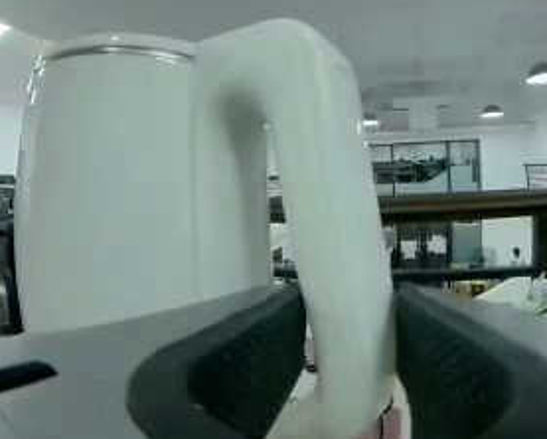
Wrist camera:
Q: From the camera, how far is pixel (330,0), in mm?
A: Approx. 3349 mm.
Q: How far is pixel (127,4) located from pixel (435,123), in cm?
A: Approx. 611.2 cm.
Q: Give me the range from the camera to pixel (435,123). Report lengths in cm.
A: Approx. 559.4 cm.
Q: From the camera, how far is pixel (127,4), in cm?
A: Approx. 325.4 cm.
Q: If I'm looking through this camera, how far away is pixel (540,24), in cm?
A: Approx. 276.2 cm.
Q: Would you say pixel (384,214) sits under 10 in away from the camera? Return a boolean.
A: False
